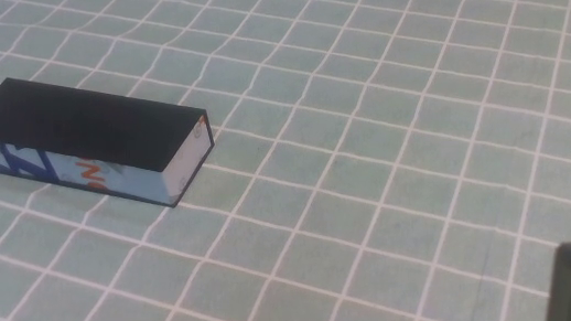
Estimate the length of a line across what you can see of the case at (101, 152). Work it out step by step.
True size ≈ 7.4 cm
Edge pixels: (95, 191), (110, 95)
Size in the image = √((110 - 95)² + (191 - 95)²) = 97 px
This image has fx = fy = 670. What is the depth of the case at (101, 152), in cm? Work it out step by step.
Depth = focal length · true size / size in the image = 670 · 7.4 / 97 = 51.1 cm
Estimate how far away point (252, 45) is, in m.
0.621
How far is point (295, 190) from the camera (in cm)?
49.1
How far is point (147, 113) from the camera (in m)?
0.492
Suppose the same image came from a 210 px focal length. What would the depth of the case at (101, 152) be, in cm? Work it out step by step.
Depth = focal length · true size / size in the image = 210 · 7.4 / 97 = 16.0 cm
